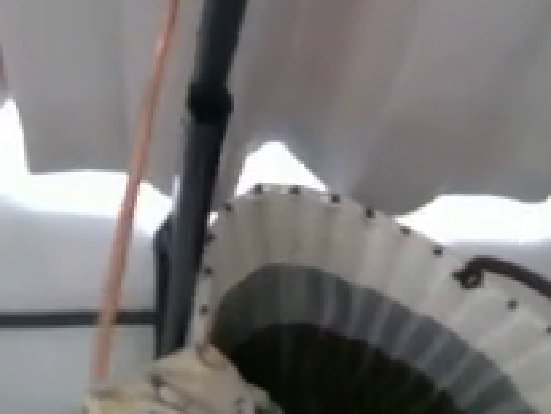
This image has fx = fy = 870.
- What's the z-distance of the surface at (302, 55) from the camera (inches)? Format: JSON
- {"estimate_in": 40.1}
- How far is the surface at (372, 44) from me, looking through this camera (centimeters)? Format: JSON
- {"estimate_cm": 97.8}
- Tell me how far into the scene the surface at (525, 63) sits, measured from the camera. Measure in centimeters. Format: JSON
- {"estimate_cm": 102.5}
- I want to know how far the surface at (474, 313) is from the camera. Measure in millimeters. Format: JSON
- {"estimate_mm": 838}
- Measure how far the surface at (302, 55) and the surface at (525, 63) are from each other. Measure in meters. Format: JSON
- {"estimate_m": 0.258}
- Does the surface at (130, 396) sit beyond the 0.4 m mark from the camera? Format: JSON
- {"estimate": true}
